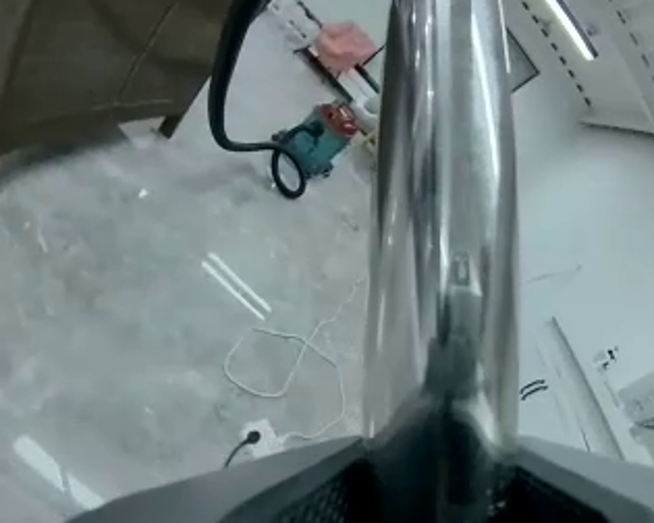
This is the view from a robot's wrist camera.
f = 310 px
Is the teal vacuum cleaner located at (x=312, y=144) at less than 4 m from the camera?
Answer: Yes
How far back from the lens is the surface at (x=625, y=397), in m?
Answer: 1.00 m
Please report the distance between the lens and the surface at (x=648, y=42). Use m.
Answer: 1.51 m
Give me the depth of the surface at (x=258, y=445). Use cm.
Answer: 79 cm
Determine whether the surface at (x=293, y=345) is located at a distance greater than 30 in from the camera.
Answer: Yes
